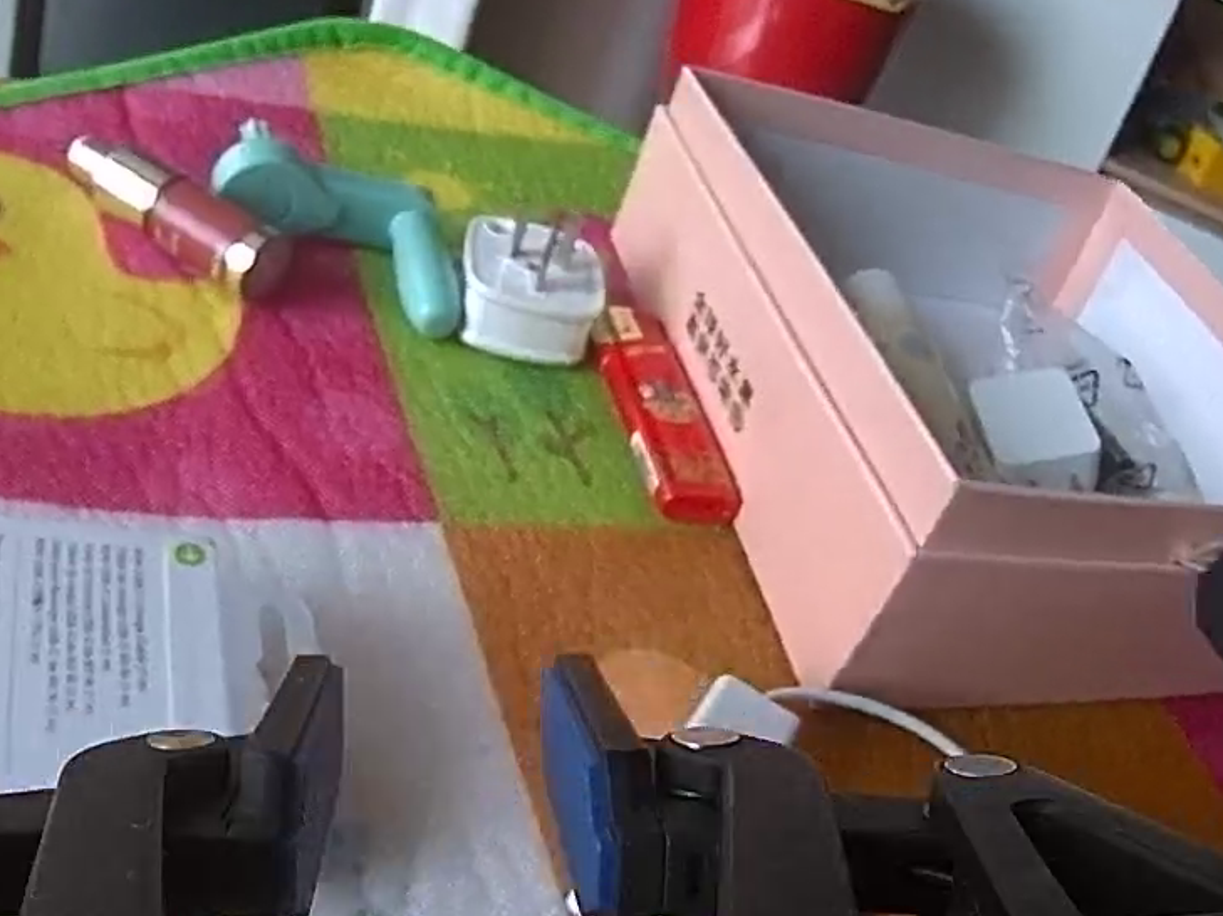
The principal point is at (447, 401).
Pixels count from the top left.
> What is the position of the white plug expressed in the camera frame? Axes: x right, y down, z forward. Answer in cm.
(2.6, -2.2, 34.4)
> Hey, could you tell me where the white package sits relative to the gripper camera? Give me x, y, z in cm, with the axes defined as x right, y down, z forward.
(-6.9, 4.1, 20.6)
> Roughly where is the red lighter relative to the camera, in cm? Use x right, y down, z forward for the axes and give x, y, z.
(6.1, 1.1, 33.3)
